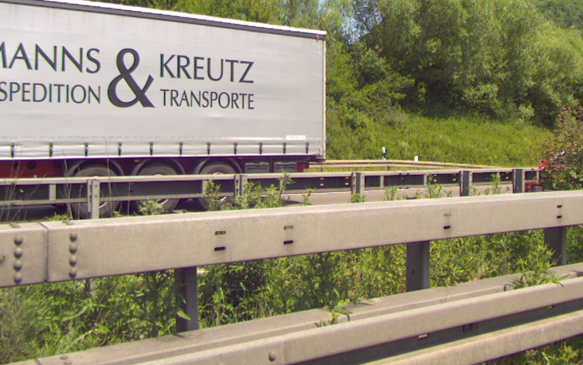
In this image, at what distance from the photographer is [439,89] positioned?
41.3 m

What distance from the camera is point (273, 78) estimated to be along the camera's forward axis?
1276cm

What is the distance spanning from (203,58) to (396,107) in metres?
24.6

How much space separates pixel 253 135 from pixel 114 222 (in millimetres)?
4073

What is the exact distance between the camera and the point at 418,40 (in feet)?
120

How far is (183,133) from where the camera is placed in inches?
451

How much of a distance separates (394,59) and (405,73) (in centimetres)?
118

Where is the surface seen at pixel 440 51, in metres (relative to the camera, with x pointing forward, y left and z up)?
(36.30, -9.36, 8.03)

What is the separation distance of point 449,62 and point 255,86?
27494 millimetres

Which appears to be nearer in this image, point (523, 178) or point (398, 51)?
point (523, 178)

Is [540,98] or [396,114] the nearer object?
[396,114]

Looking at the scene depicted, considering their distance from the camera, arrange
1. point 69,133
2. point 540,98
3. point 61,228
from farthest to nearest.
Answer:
point 540,98 > point 69,133 > point 61,228

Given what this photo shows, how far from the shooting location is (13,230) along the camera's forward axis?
854cm

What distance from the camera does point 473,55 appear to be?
40.0m

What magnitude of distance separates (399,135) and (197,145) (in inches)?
910

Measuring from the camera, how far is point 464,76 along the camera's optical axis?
38.5 metres

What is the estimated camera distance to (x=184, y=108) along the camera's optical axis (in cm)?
1149

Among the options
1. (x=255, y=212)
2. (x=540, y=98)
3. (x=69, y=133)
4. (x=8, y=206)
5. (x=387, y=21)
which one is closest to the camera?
(x=8, y=206)

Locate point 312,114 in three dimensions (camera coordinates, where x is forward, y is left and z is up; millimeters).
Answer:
(13442, -480, 1553)

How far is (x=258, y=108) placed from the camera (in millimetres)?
12503

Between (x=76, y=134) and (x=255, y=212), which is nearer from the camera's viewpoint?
(x=255, y=212)

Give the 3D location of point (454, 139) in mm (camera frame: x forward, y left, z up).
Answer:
(35198, -9734, 2548)

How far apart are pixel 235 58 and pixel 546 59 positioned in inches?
1508
